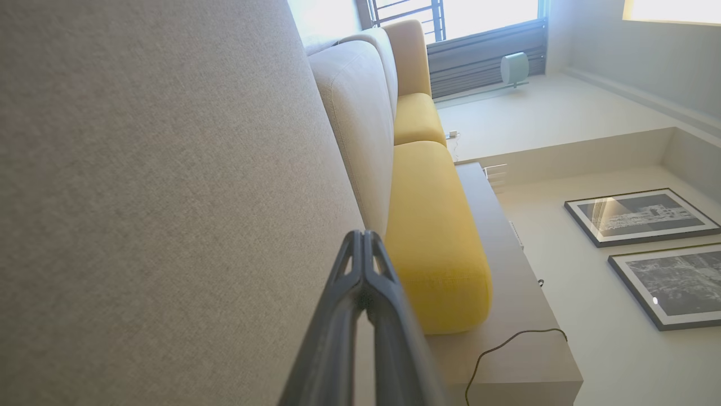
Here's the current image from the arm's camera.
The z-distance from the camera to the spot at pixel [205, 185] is 6.8 inches.
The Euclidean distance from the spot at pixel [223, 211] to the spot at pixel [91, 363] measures 4.0 inches.
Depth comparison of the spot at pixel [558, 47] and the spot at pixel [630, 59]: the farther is the spot at pixel [558, 47].
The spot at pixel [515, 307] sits 39.6 inches from the camera.
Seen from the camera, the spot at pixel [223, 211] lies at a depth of 7.2 inches.
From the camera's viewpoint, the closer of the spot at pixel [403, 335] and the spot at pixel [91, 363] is the spot at pixel [403, 335].
